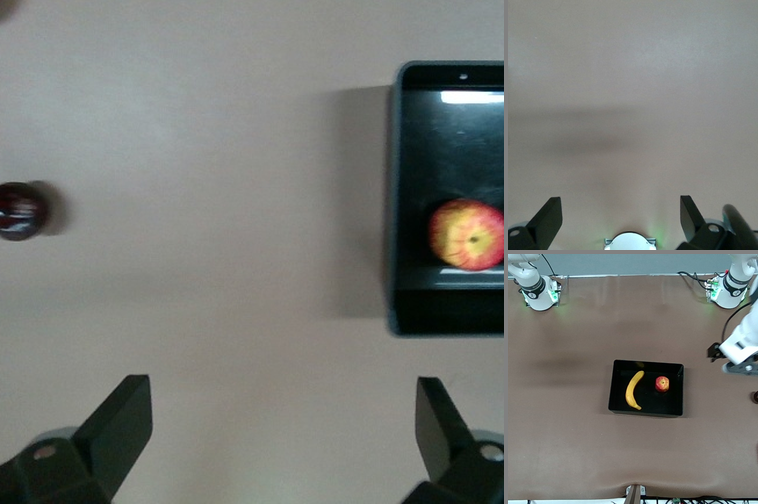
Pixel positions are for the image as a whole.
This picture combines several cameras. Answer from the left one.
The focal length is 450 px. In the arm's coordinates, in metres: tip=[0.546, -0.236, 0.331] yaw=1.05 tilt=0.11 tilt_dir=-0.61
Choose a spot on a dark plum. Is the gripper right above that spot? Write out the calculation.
Dark plum: at (14, 208)
Going straight down, the gripper lands at: (305, 227)
Error right in the image ≈ -0.286 m
Error up in the image ≈ 0.034 m
Image right, in the arm's axes = (cos(yaw), sin(yaw)) = (cos(1.05), sin(1.05)) = (0.498, 0.867)
Image up, in the arm's axes = (-sin(yaw), cos(yaw)) = (-0.867, 0.498)
Move = error right · image right + error up · image up = -0.286 · (0.498, 0.867) + 0.034 · (-0.867, 0.498) = (-0.172, -0.231) m
Target = tip + move = (0.546, -0.236) + (-0.172, -0.231) = (0.374, -0.467) m
Distance to move = √((-0.172)² + (-0.231)²) = 0.288 m
Lined up (within 0.02 m)? 0.288 ≥ 0.02, so no
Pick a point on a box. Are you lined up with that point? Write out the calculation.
Box: at (424, 178)
Going straight down, the gripper lands at: (305, 227)
Error right in the image ≈ 0.129 m
Error up in the image ≈ 0.053 m
Image right, in the arm's axes = (cos(yaw), sin(yaw)) = (cos(1.05), sin(1.05)) = (0.498, 0.867)
Image up, in the arm's axes = (-sin(yaw), cos(yaw)) = (-0.867, 0.498)
Move = error right · image right + error up · image up = 0.129 · (0.498, 0.867) + 0.053 · (-0.867, 0.498) = (0.018, 0.138) m
Target = tip + move = (0.546, -0.236) + (0.018, 0.138) = (0.564, -0.098) m
Distance to move = √(0.018² + 0.138²) = 0.139 m
Lined up (within 0.02 m)? 0.139 ≥ 0.02, so no
